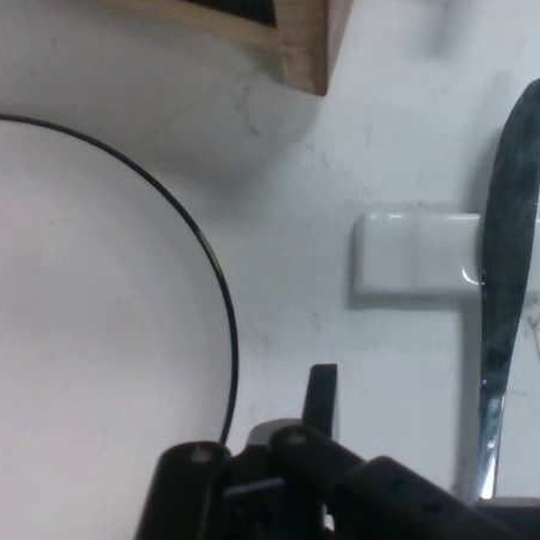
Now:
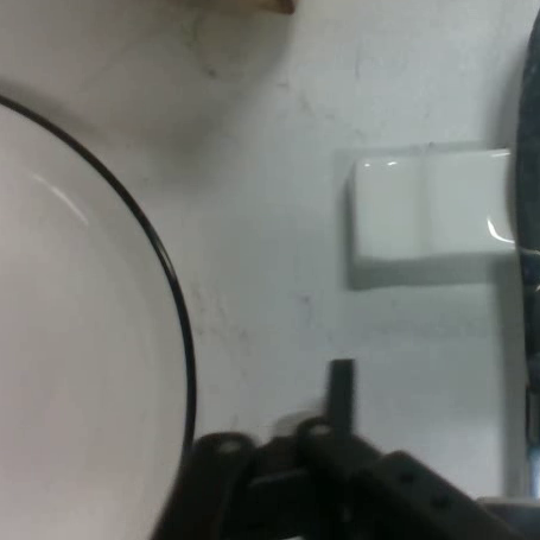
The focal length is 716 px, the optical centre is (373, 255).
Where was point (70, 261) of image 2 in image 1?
[134, 271]
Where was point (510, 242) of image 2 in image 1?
[476, 284]
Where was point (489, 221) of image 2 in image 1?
[462, 267]
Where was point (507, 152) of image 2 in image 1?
[478, 216]
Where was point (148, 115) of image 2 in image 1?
[202, 160]
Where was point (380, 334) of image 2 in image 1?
[371, 345]
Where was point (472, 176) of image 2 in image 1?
[451, 232]
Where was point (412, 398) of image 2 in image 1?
[392, 395]
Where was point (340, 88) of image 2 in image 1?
[353, 153]
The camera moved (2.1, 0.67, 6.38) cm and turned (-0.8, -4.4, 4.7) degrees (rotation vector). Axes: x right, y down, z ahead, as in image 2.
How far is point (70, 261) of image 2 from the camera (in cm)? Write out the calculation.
Same point in image 1: (134, 271)
Lens distortion: small
Corrected for the turn = (134, 271) rotated by (0.8, 4.4, -4.7) degrees = (195, 278)
Disparity in x = 195 - 70 = 125 px
Pixels from centre = 195 - 373 = -178 px
Depth = (focal length * move right - pixels from centre * move ahead) / disparity = (716 * 2.1 - (-178) * 6.38) / 125 = (1503.6 - (-1135.64)) / 125 = 2639.24 / 125 = 21.1 cm
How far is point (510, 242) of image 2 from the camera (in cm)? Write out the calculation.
Same point in image 1: (476, 284)
Lens distortion: small
Corrected for the turn = (476, 284) rotated by (0.8, 4.4, -4.7) degrees = (534, 263)
Disparity in x = 534 - 510 = 24 px
Pixels from centre = 534 - 373 = 161 px
Depth = (focal length * move right - pixels from centre * move ahead) / disparity = (716 * 2.1 - 161 * 6.38) / 24 = (1503.6 - 1027.18) / 24 = 476.42 / 24 = 19.9 cm
